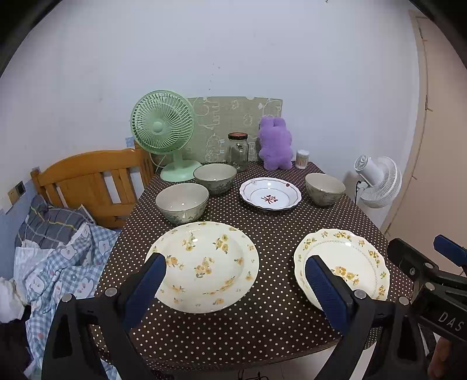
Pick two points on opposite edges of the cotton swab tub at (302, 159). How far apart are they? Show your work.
Physical size ≈ 8.2 cm
Opposite edges: (300, 169), (303, 149)
Apparent size = √((303 − 300)² + (169 − 149)²) = 20 px
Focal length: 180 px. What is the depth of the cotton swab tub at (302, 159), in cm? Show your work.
Distance from the camera = focal length × physical size ÷ apparent size = 180 × 8.2 ÷ 20 = 73.8 cm
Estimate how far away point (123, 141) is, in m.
0.656
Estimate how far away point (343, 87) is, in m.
0.606
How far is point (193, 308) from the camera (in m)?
0.222
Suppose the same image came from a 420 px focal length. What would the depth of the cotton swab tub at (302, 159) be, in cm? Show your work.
Distance from the camera = focal length × physical size ÷ apparent size = 420 × 8.2 ÷ 20 = 172.2 cm
